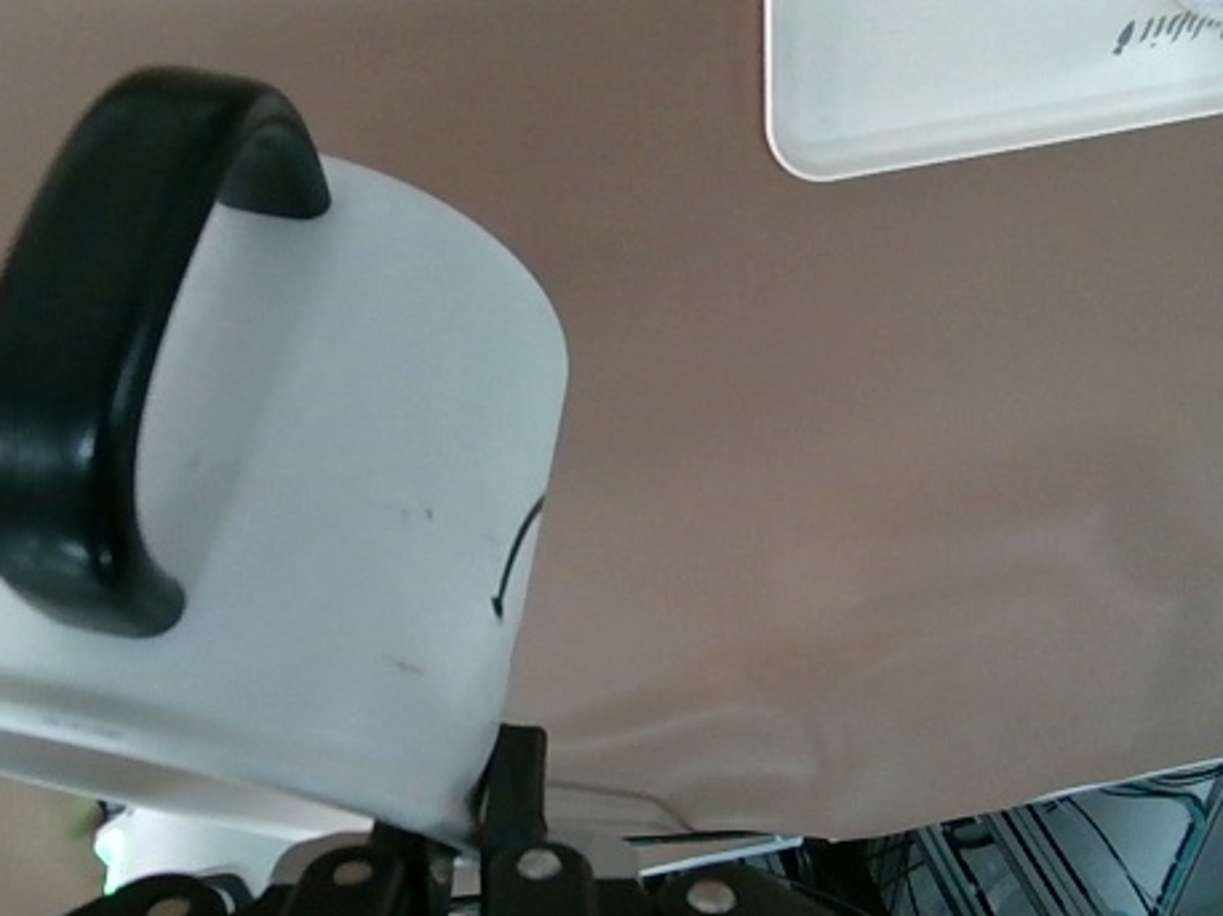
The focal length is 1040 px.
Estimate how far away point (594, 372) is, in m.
0.576
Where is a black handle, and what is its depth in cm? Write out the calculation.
Pixel: (177, 142)
Edges: (32, 602), (222, 77)
Size in pixels = sqrt((222 - 32)^2 + (602 - 77)^2) = 558 px
True size: about 5.6 cm
Depth = focal length * true size / size in pixels = 1040 * 5.6 / 558 = 10.4 cm
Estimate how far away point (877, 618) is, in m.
0.720
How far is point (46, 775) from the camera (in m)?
0.146
